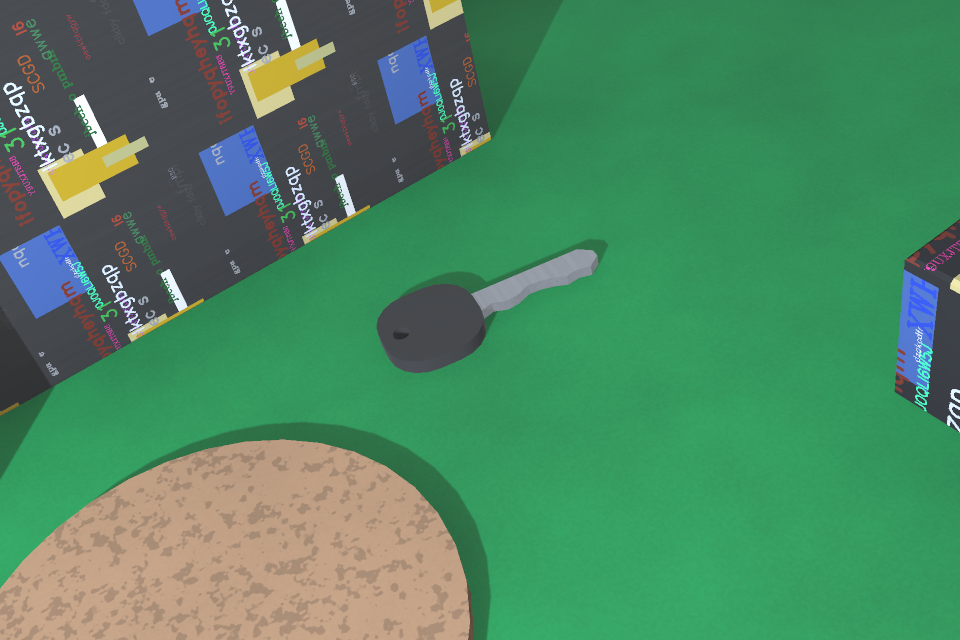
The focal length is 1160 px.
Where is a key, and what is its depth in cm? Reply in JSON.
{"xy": [459, 315], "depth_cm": 26.9}
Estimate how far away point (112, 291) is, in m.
0.279
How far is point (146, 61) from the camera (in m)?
0.256
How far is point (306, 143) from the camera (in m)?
0.290
